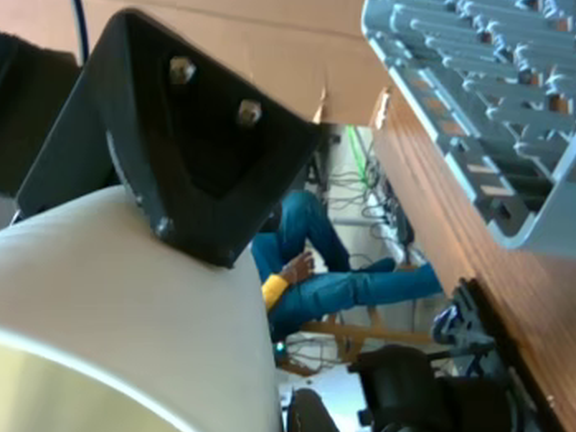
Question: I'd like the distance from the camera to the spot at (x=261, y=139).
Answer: 14.5 centimeters

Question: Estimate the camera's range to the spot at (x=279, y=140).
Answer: 14.3 centimeters

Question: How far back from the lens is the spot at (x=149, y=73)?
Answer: 12.1 centimeters

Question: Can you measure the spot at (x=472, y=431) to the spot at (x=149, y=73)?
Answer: 45.0 centimeters

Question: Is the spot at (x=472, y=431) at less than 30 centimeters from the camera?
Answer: no

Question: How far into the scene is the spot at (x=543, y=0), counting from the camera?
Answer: 50.3 centimeters

